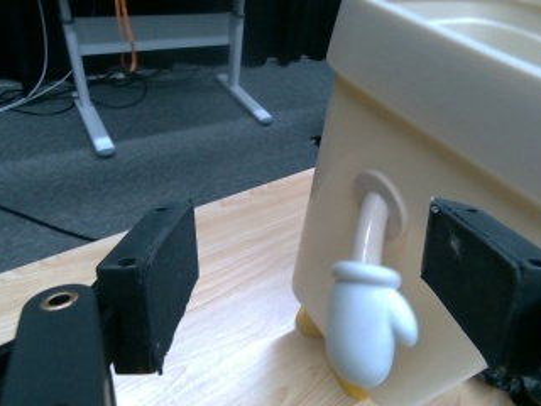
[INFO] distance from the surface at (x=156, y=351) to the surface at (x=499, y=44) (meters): 0.3
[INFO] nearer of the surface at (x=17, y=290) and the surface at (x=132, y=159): surface at (x=17, y=290)
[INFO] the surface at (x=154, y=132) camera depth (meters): 1.6
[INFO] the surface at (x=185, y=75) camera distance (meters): 2.0
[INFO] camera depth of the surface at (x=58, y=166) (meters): 1.4
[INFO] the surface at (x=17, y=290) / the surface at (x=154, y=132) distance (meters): 1.3
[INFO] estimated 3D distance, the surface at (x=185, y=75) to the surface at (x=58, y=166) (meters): 0.9
